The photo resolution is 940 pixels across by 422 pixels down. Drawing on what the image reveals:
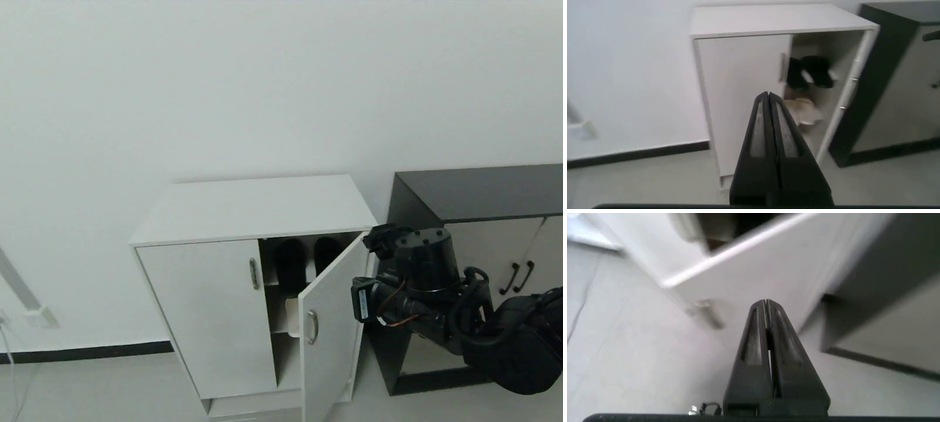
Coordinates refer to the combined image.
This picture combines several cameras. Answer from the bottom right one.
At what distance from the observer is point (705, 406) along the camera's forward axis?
0.961 meters

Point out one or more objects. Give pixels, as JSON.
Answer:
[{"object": "door", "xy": [759, 265]}, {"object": "handle", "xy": [710, 313]}]

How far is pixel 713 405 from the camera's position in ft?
3.153

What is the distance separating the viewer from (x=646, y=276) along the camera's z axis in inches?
47.06
